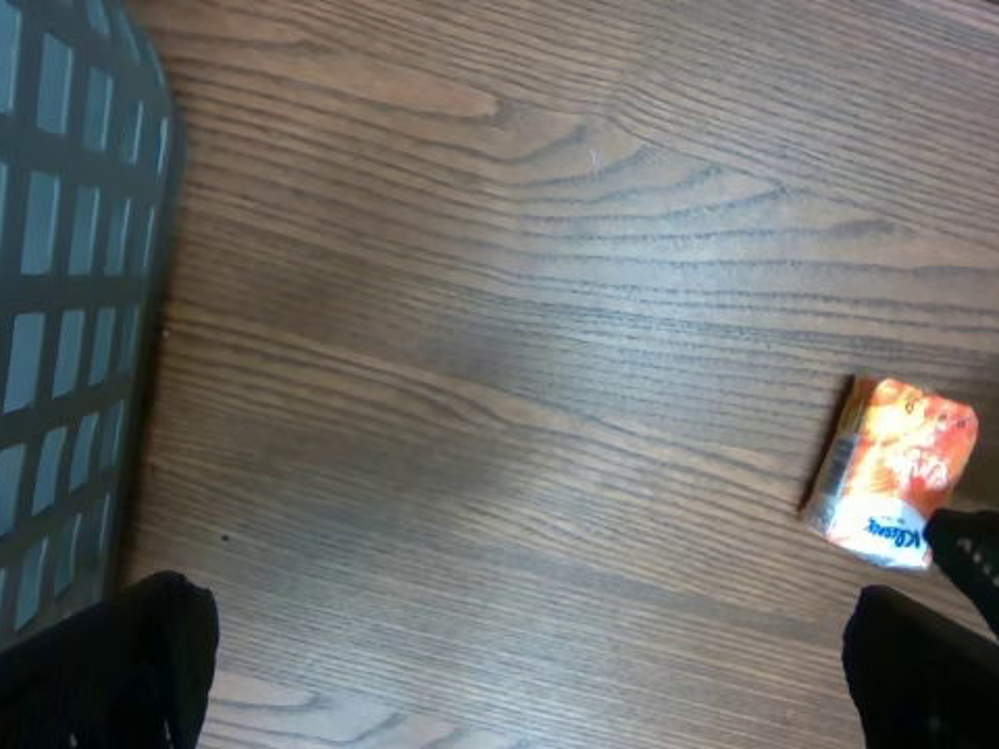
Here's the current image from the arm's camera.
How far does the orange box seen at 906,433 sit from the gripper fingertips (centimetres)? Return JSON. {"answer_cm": 25.3}
